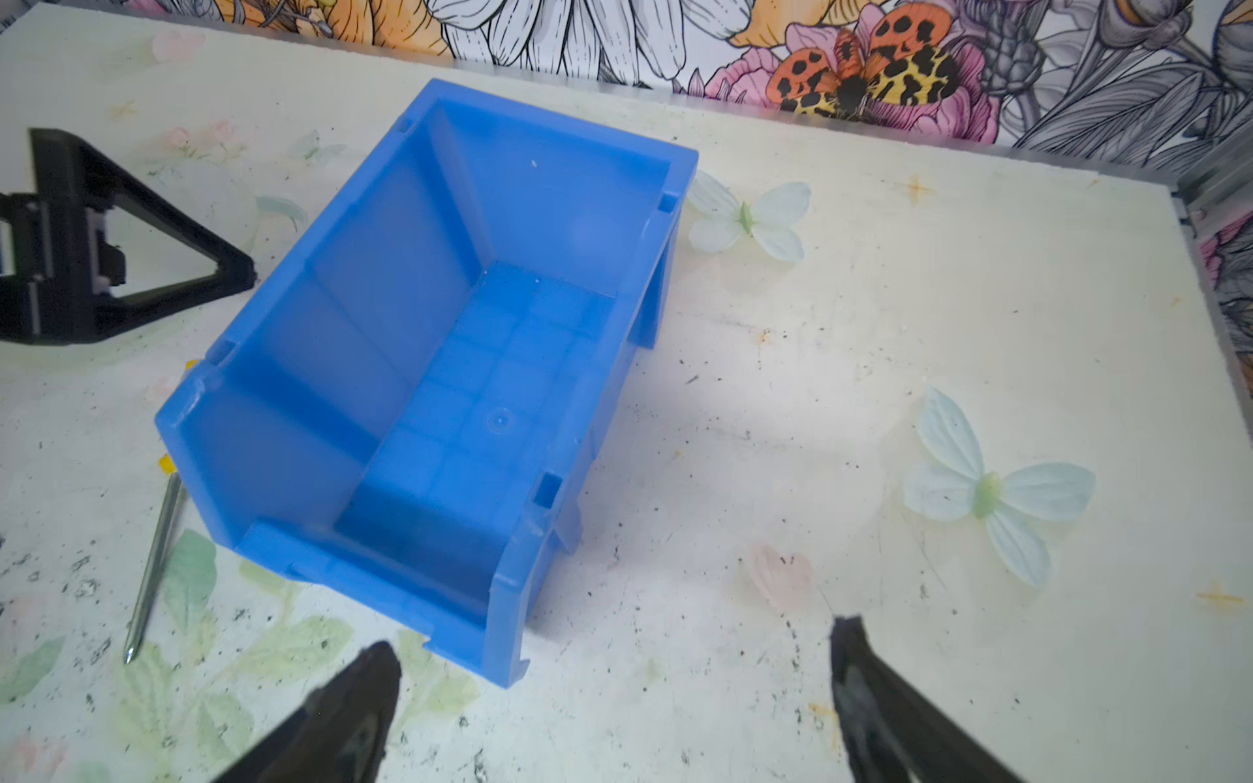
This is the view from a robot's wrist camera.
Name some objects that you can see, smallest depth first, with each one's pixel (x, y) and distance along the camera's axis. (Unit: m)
1. screwdriver: [149, 583], 0.246 m
2. blue plastic bin: [408, 419], 0.282 m

